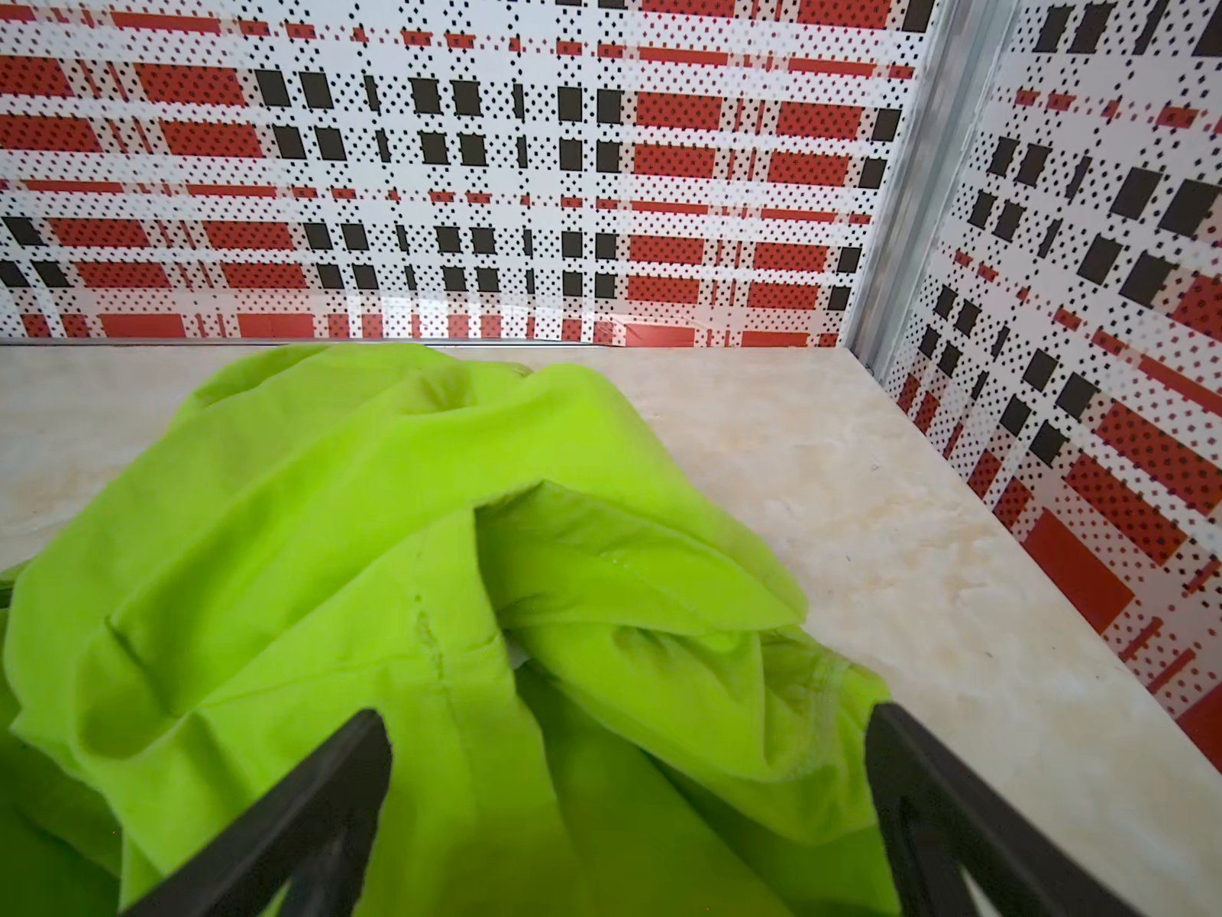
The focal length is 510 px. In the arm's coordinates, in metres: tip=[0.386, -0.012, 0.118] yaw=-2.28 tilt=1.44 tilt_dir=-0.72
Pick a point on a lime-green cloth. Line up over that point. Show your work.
Lime-green cloth: pixel (387, 520)
Going straight down, the gripper lands: below the image
Error right in the image: about -0.062 m
Error up in the image: about 0.052 m
Image right, in the arm's axes = (cos(yaw), sin(yaw)) = (cos(-2.28), sin(-2.28)) = (-0.651, -0.759)
Image up, in the arm's axes = (-sin(yaw), cos(yaw)) = (0.759, -0.651)
Move = error right * image right + error up * image up = -0.062 * (-0.651, -0.759) + 0.052 * (0.759, -0.651) = (0.080, 0.013) m
Target = tip + move = (0.386, -0.012) + (0.080, 0.013) = (0.466, 0.001) m
Length of the move = sqrt(0.080^2 + 0.013^2) = 0.081 m
Lined up before the move (within 0.02 m)? 0.081 >= 0.02, so no
